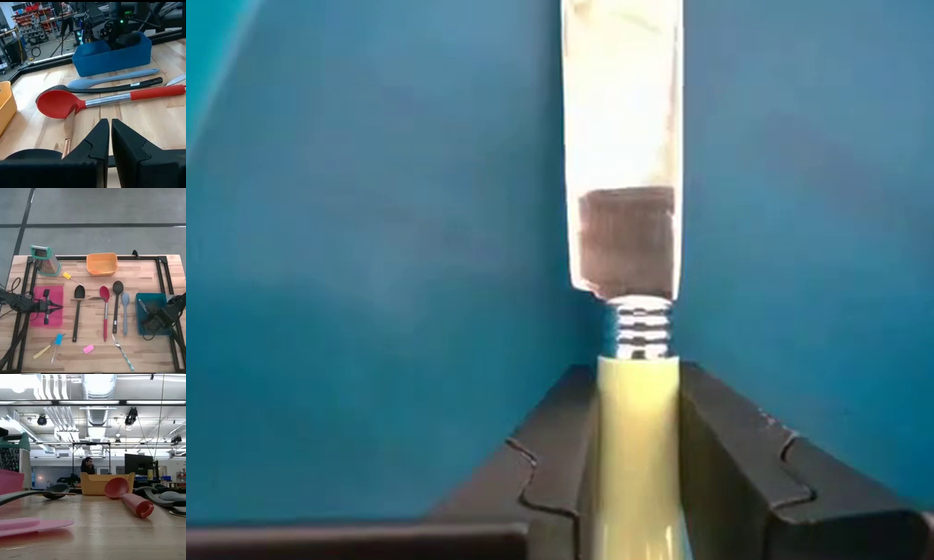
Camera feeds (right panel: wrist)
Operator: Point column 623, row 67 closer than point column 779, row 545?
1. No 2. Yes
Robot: 1
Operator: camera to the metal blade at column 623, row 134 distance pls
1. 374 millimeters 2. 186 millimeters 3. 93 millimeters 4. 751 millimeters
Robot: 3
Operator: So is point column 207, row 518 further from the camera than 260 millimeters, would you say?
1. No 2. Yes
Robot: 1
